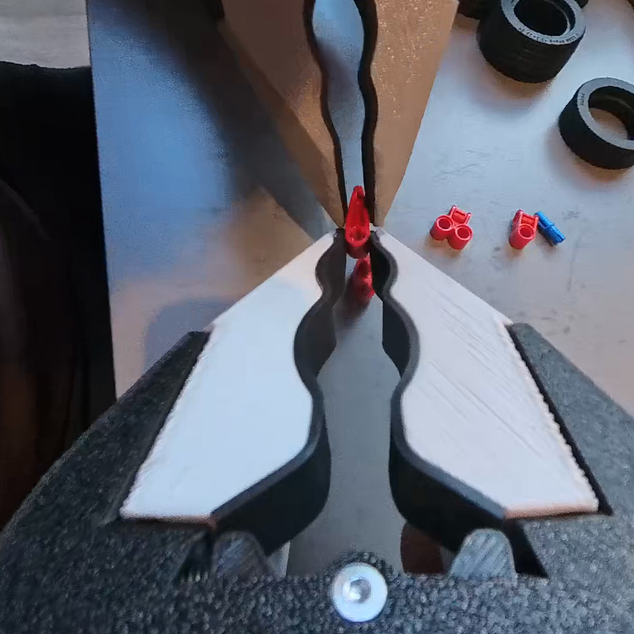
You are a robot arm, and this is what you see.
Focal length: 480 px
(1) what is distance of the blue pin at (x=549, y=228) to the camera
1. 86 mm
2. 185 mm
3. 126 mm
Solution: 2.
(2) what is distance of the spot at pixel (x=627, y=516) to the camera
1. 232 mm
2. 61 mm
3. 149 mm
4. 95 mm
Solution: 2.
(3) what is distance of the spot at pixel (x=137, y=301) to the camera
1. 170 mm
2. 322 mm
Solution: 1.
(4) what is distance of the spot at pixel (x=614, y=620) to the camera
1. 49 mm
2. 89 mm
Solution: 1.
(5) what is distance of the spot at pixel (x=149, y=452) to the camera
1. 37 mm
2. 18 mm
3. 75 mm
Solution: 3.
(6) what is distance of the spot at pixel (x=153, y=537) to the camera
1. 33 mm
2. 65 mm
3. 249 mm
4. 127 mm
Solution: 2.
